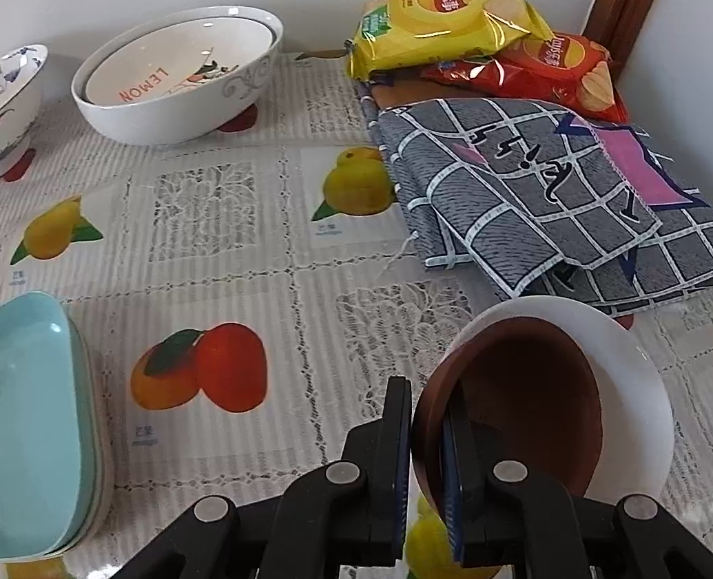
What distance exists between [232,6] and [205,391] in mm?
366

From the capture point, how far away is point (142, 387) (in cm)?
21.6

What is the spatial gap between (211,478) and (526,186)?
0.266m

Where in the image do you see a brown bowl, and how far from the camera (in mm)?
(525, 410), 121 mm

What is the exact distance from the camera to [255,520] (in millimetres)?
70

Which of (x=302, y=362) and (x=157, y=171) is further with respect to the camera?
(x=157, y=171)

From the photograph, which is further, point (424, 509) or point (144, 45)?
point (144, 45)

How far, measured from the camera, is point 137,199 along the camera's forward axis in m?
0.283

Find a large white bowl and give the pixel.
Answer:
[181,83]

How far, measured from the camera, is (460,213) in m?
0.225

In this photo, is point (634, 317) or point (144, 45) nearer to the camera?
point (634, 317)

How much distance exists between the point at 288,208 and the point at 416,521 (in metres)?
0.213

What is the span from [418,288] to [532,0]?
0.448m

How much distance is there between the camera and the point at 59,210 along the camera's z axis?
0.907 ft

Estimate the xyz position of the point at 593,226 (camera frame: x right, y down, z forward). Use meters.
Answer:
(0.163, -0.044, 0.259)

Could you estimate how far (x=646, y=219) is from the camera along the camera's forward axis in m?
0.261

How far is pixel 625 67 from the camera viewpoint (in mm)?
446

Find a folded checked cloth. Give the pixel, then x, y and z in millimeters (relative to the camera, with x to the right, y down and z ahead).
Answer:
(553, 190), at (139, -72, 274)

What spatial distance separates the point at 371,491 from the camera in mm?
73

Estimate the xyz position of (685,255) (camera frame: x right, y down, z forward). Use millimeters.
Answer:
(242, -25, 245)
